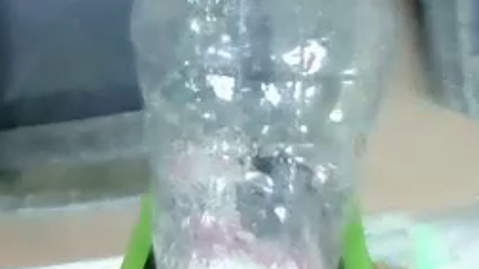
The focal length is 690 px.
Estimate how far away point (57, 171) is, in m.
0.472
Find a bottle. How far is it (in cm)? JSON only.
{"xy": [266, 8], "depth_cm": 10.6}
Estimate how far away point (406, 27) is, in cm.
52.8
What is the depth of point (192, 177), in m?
0.114
